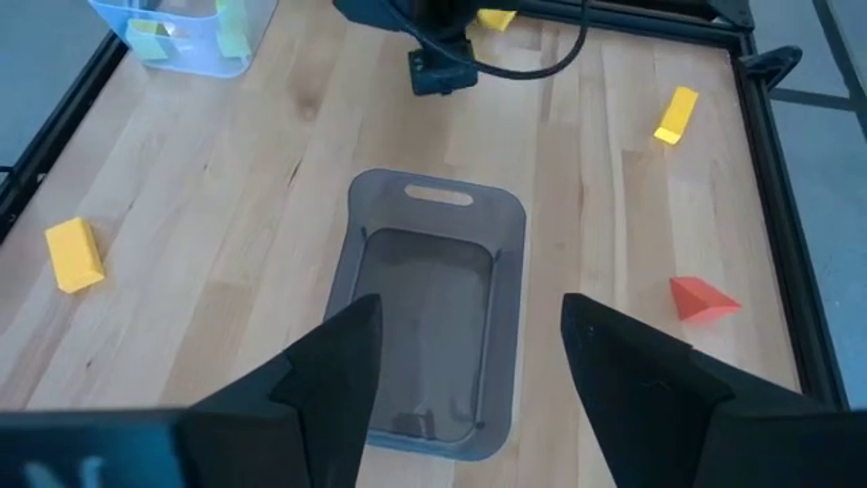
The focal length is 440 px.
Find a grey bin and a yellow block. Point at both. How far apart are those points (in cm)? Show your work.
Grey bin: at (431, 255), depth: about 41.0 cm
Yellow block: at (73, 252), depth: about 37.5 cm
Difference across the image: about 31.0 cm
Depth difference = 41.0 - 37.5 = 3.5 cm
Total distance = sqrt(difference across the image^2 + depth difference^2) = sqrt(31.0^2 + 3.5^2) = 31.2 cm
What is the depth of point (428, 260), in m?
0.41
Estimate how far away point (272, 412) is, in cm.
5.4
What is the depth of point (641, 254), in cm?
42.3
